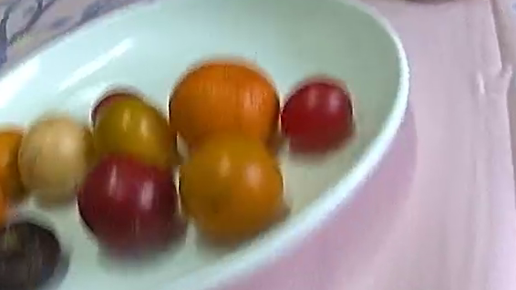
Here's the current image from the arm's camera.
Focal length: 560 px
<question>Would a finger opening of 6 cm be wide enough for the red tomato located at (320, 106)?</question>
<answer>Yes.</answer>
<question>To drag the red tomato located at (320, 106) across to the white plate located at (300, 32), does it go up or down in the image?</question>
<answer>Up.</answer>
